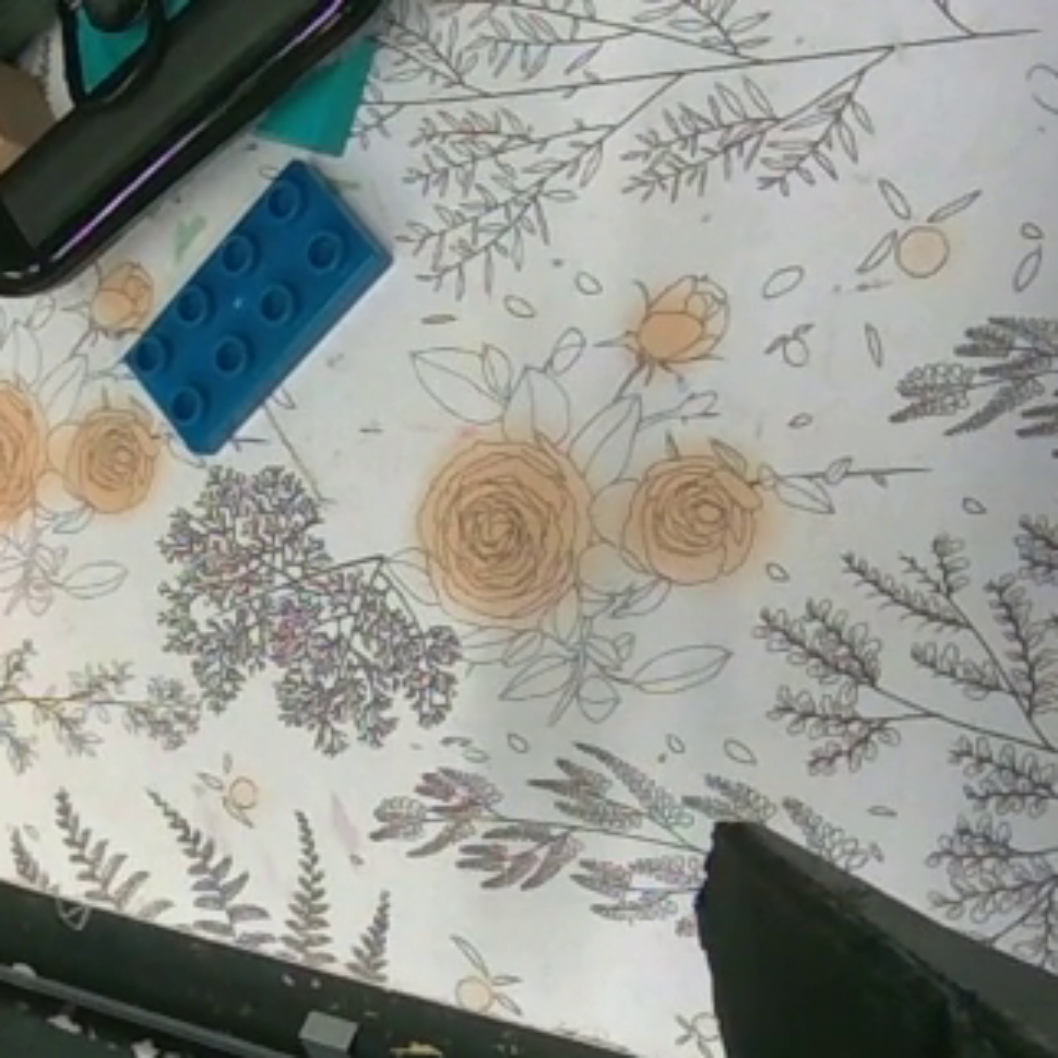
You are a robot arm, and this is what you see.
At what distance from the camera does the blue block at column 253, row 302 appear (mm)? 323 mm
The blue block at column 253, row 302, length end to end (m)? 0.063 m
